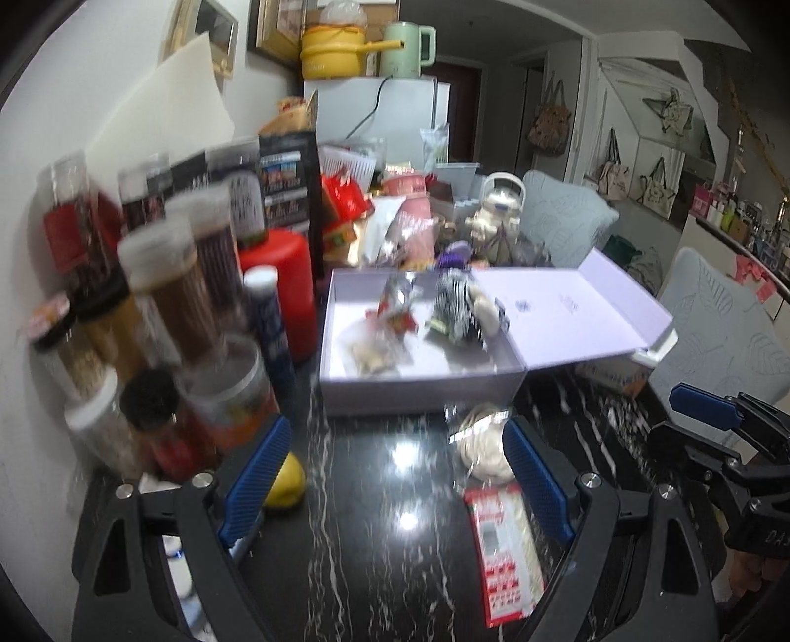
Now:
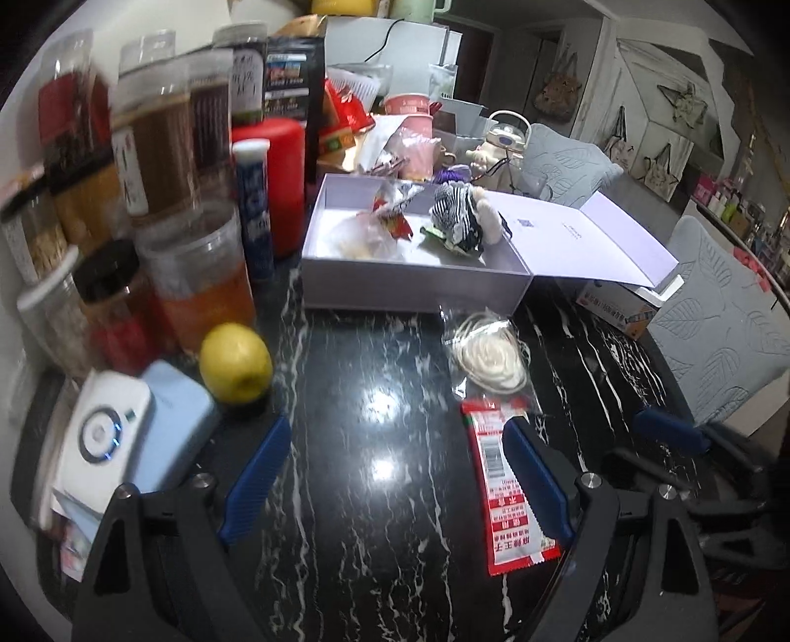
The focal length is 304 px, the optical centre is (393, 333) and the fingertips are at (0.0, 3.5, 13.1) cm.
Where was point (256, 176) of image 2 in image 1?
[269, 305]
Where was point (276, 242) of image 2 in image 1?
[294, 349]
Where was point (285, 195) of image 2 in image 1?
[297, 306]
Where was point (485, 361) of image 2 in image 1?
[484, 456]
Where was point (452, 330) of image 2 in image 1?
[456, 425]
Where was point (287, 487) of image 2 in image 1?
[325, 568]
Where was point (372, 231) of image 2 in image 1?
[379, 338]
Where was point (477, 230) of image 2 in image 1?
[476, 323]
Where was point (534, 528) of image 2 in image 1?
[526, 587]
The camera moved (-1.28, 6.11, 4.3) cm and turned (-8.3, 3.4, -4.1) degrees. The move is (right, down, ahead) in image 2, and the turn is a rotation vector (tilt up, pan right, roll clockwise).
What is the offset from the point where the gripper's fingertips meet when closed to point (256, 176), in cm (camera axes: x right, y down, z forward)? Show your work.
Same point in image 1: (269, 305)
Lens distortion: too large to triangulate
Depth ≈ 21.7 cm
Right of the camera ≈ -11.8 cm
Down from the camera ≈ -13.6 cm
From the fingertips = (right, down, depth) - fingertips = (-11.8, -13.6, 21.7) - (0.0, 3.5, 13.1) = (-11.8, -17.1, 8.6) cm
Between the fingers? no
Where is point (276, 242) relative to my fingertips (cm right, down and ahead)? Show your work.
Same point in image 1: (294, 349)
Lens distortion: too large to triangulate
Depth ≈ 31.0 cm
Right of the camera ≈ -13.0 cm
Down from the camera ≈ -10.2 cm
From the fingertips = (right, down, depth) - fingertips = (-13.0, -10.2, 31.0) - (0.0, 3.5, 13.1) = (-13.0, -13.7, 17.9) cm
Between the fingers? no
